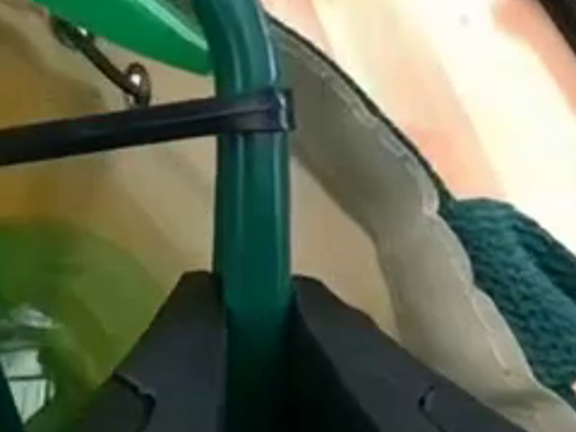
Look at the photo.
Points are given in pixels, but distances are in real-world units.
- the spot at pixel column 322, row 354 distance from the spot at pixel column 279, row 351: 1 centimetre
- the spot at pixel column 253, row 339 depth value: 9 centimetres
- deeper of the spot at pixel column 279, row 351 and the spot at pixel column 541, row 166: the spot at pixel column 541, row 166
